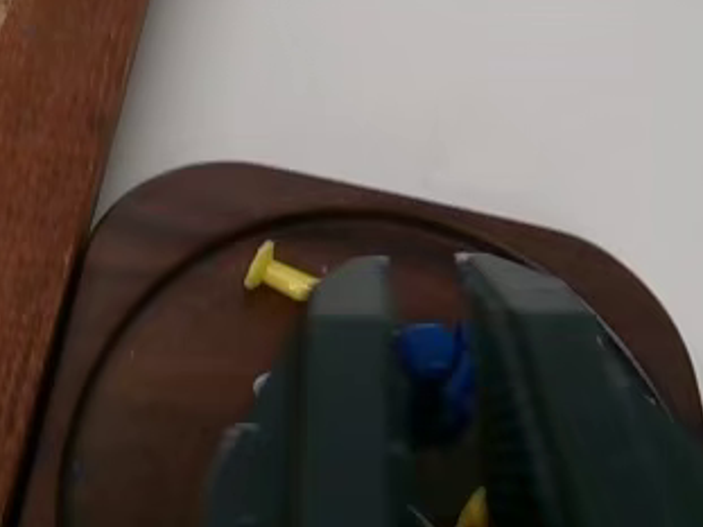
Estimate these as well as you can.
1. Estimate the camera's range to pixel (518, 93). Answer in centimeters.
Pixel (518, 93) sits about 17.9 centimeters away.
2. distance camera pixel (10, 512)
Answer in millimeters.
It's about 99 millimeters away.
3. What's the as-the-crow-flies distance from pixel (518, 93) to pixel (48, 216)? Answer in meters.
Close to 0.101 meters.
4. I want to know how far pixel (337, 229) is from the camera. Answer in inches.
Around 5.2 inches.
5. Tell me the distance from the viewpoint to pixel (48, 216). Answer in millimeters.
Estimated at 115 millimeters.
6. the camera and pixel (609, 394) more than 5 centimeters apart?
yes
